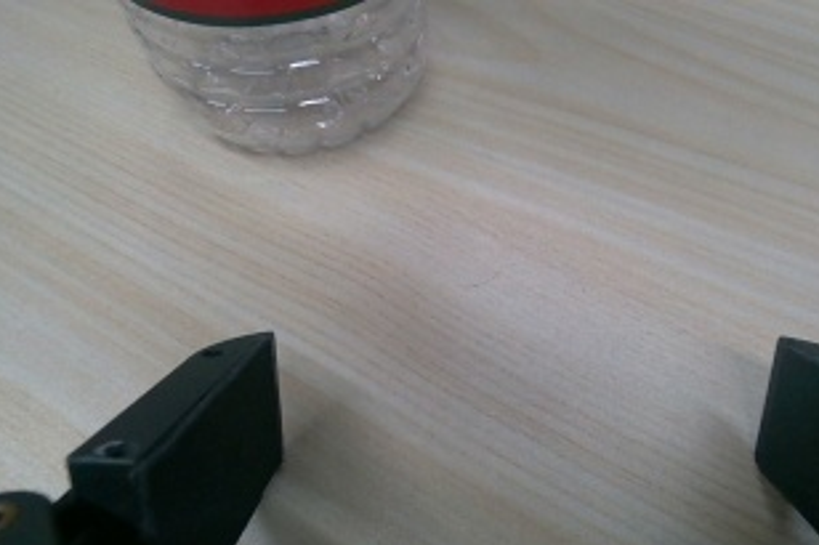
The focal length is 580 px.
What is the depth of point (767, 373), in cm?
10.9
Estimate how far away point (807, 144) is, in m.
0.137
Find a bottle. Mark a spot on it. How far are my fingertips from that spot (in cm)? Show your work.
Where the fingertips would meet: at (507, 352), depth ≈ 11.2 cm
Bottle: at (296, 70), depth ≈ 11.1 cm
Forward = object depth - fingertip depth = 11.1 - 11.2 = -0.1 cm
Right of the fingertips ≈ -4.1 cm
Down from the fingertips ≈ -5.4 cm
Distance = sqrt(forward^2 + right^2 + down^2) = sqrt((-0.1)^2 + (-4.1)^2 + (-5.4)^2) = 6.8 cm
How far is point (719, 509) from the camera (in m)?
0.097
